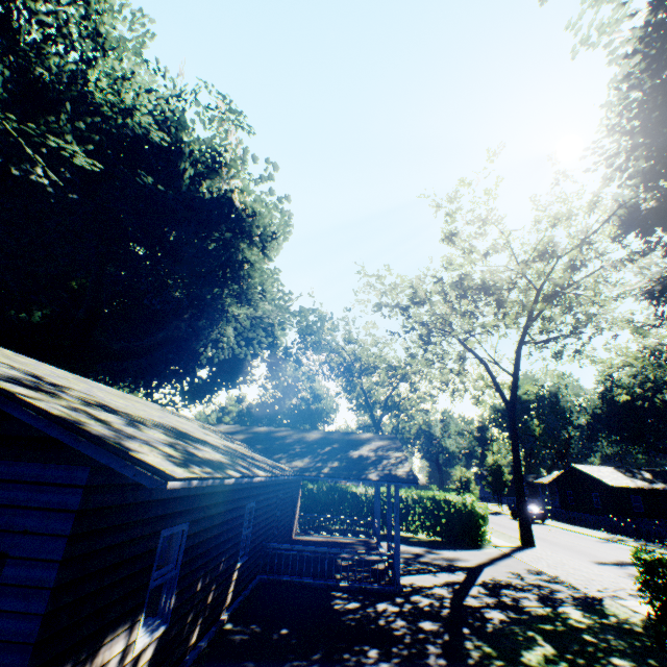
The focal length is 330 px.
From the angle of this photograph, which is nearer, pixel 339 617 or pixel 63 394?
pixel 63 394

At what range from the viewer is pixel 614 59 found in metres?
13.1

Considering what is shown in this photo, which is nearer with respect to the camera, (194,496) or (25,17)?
(194,496)

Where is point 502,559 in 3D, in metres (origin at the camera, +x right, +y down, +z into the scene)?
(9.20, 12.25, 18.11)

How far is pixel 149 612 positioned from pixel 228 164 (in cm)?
2070

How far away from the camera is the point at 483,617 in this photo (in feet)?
33.0

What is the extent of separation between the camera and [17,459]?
3965 mm

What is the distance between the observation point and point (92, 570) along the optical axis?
4.00 metres

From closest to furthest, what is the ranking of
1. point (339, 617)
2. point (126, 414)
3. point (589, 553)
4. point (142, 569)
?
point (142, 569)
point (126, 414)
point (339, 617)
point (589, 553)

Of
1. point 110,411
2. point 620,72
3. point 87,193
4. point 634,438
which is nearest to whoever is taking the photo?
point 110,411

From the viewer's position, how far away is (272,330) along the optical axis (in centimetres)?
2714

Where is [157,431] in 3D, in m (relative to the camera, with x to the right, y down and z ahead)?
(-3.06, 1.72, 5.82)

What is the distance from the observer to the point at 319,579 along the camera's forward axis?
11.7 m

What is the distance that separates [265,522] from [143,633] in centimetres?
749

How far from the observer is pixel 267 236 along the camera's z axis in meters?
19.2

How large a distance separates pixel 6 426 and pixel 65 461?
0.95 m

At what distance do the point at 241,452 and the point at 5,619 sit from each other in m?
6.17

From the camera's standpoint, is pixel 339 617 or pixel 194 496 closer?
pixel 194 496

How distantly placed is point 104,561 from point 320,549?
9.63m

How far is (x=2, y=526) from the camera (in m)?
3.69

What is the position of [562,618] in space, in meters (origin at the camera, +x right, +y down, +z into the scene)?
(7.14, 8.89, 10.41)

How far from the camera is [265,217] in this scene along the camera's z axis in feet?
64.1

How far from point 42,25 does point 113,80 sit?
2.57 meters
